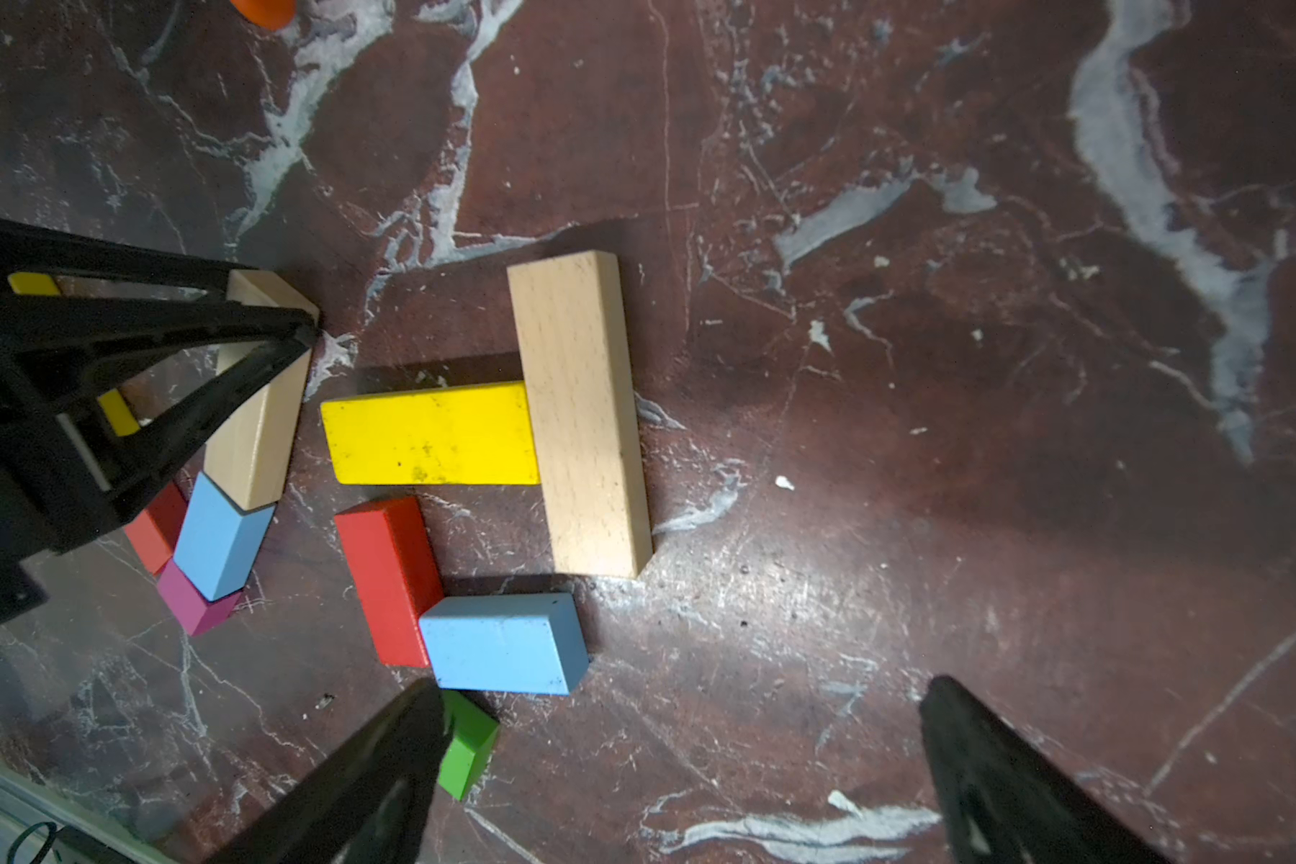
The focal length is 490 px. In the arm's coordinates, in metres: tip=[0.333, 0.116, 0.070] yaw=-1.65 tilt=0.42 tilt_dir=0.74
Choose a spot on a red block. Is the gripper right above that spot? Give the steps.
Red block: pixel (381, 529)
Where the gripper would land: (743, 564)
Gap right in the picture ≈ -0.133 m
Gap up in the picture ≈ -0.002 m
Picture right, in the arm's axes = (cos(yaw), sin(yaw)) = (cos(-1.65), sin(-1.65)) = (-0.079, -0.997)
Picture up, in the arm's axes = (-sin(yaw), cos(yaw)) = (0.997, -0.079)
Move = gap right × picture right + gap up × picture up = -0.133 × (-0.079, -0.997) + (-0.002) × (0.997, -0.079) = (0.009, 0.133) m
New position = tip + move = (0.333, 0.116) + (0.009, 0.133) = (0.342, 0.249) m
Distance to move = √(0.009² + 0.133²) = 0.133 m
Lined up (within 0.02 m)? 0.133 ≥ 0.02, so no
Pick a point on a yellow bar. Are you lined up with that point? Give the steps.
Yellow bar: pixel (453, 433)
Where the gripper would land: (743, 564)
Gap right in the picture ≈ -0.094 m
Gap up in the picture ≈ 0.036 m
Picture right, in the arm's axes = (cos(yaw), sin(yaw)) = (cos(-1.65), sin(-1.65)) = (-0.079, -0.997)
Picture up, in the arm's axes = (-sin(yaw), cos(yaw)) = (0.997, -0.079)
Move = gap right × picture right + gap up × picture up = -0.094 × (-0.079, -0.997) + 0.036 × (0.997, -0.079) = (0.043, 0.091) m
New position = tip + move = (0.333, 0.116) + (0.043, 0.091) = (0.376, 0.207) m
Distance to move = √(0.043² + 0.091²) = 0.101 m
Lined up (within 0.02 m)? 0.101 ≥ 0.02, so no
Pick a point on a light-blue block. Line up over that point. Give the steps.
Light-blue block: pixel (506, 643)
Where the gripper would land: (743, 564)
Gap right in the picture ≈ -0.081 m
Gap up in the picture ≈ -0.034 m
Picture right, in the arm's axes = (cos(yaw), sin(yaw)) = (cos(-1.65), sin(-1.65)) = (-0.079, -0.997)
Picture up, in the arm's axes = (-sin(yaw), cos(yaw)) = (0.997, -0.079)
Move = gap right × picture right + gap up × picture up = -0.081 × (-0.079, -0.997) + (-0.034) × (0.997, -0.079) = (-0.027, 0.083) m
New position = tip + move = (0.333, 0.116) + (-0.027, 0.083) = (0.306, 0.199) m
Distance to move = √((-0.027)² + 0.083²) = 0.087 m
Already lined up (within 0.02 m)? 0.087 ≥ 0.02, so no
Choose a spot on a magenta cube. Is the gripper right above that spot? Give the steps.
Magenta cube: pixel (199, 616)
Where the gripper would land: (743, 564)
Gap right in the picture ≈ -0.266 m
Gap up in the picture ≈ -0.062 m
Picture right, in the arm's axes = (cos(yaw), sin(yaw)) = (cos(-1.65), sin(-1.65)) = (-0.079, -0.997)
Picture up, in the arm's axes = (-sin(yaw), cos(yaw)) = (0.997, -0.079)
Move = gap right × picture right + gap up × picture up = -0.266 × (-0.079, -0.997) + (-0.062) × (0.997, -0.079) = (-0.041, 0.270) m
New position = tip + move = (0.333, 0.116) + (-0.041, 0.270) = (0.292, 0.386) m
Distance to move = √((-0.041)² + 0.270²) = 0.273 m
Lined up (within 0.02 m)? 0.273 ≥ 0.02, so no
